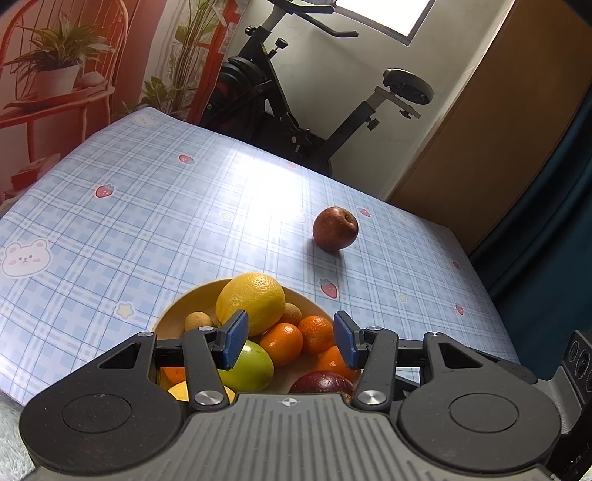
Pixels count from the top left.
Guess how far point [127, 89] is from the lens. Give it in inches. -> roughly 26.5 in
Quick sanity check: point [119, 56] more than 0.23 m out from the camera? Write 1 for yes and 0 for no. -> 1
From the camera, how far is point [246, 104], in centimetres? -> roughly 110.0 cm
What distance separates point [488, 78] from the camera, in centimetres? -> roughly 47.0 cm
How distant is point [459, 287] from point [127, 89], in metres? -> roughly 1.088 m
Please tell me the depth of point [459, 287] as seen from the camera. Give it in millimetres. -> roughly 505 mm
